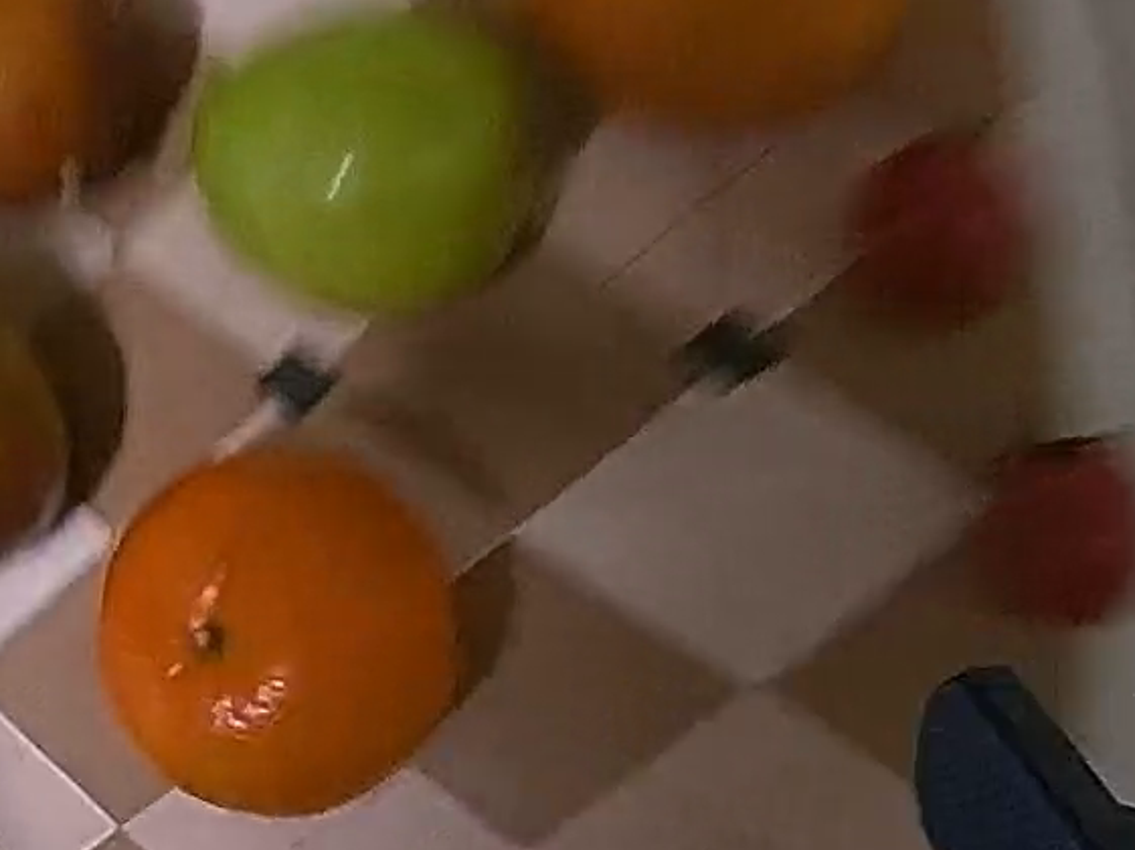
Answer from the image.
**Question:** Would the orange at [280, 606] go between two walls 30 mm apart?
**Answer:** No

